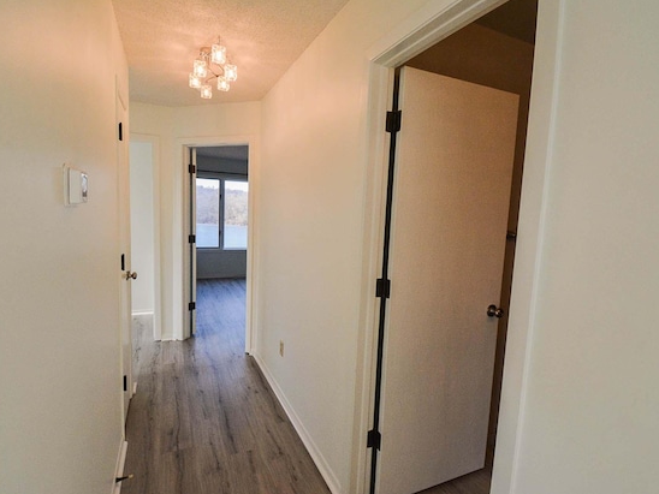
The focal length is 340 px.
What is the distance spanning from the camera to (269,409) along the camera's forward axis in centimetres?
245

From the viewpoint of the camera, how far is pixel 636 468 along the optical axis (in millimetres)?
634

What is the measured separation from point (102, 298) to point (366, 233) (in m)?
1.19

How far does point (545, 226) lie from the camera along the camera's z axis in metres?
0.79

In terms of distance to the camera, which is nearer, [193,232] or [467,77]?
[467,77]

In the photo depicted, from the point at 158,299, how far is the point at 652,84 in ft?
12.4

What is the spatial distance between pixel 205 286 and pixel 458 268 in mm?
5569

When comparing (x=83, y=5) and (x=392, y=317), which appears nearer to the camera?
(x=83, y=5)

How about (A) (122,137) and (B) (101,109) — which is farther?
(A) (122,137)

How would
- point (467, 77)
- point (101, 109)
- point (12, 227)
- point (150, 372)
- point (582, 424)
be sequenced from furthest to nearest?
point (150, 372)
point (467, 77)
point (101, 109)
point (582, 424)
point (12, 227)

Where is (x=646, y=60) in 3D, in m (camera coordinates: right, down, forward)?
(0.56, -0.33, 0.63)

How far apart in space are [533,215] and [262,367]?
2.73 metres

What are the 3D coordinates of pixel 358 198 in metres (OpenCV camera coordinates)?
(0.13, -0.21, 1.52)

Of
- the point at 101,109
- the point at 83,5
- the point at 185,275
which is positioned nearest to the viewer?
the point at 83,5

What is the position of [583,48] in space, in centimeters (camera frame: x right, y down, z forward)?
(53, -41, 73)

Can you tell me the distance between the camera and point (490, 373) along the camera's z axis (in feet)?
6.04

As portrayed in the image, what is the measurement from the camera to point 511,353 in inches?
34.4

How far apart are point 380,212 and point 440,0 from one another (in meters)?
0.76

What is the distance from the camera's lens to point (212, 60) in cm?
192

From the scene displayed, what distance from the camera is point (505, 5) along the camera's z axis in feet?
5.72

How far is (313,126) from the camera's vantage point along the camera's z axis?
2.00m

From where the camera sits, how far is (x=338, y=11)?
5.58 feet

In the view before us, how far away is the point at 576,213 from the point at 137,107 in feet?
11.9
